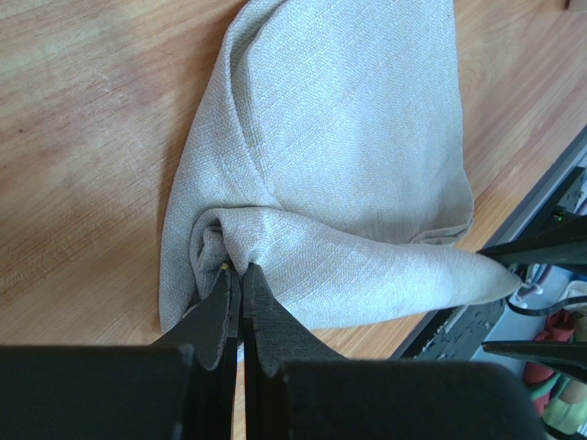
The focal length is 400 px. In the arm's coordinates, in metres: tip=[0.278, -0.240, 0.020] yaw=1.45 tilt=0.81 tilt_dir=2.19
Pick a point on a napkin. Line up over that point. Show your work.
Napkin: at (343, 137)
Going straight down, the gripper lands at: (220, 260)
Gap right in the picture ≈ 0.067 m
Gap up in the picture ≈ 0.043 m
Picture right, in the arm's axes = (cos(yaw), sin(yaw)) = (cos(1.45), sin(1.45)) = (0.121, 0.993)
Picture up, in the arm's axes = (-sin(yaw), cos(yaw)) = (-0.993, 0.121)
Move = gap right × picture right + gap up × picture up = 0.067 × (0.121, 0.993) + 0.043 × (-0.993, 0.121) = (-0.035, 0.072) m
Goal = tip + move = (0.278, -0.240) + (-0.035, 0.072) = (0.243, -0.168) m
Length of the move = √((-0.035)² + 0.072²) = 0.080 m
Lined up before moving (within 0.02 m)? 0.080 ≥ 0.02, so no
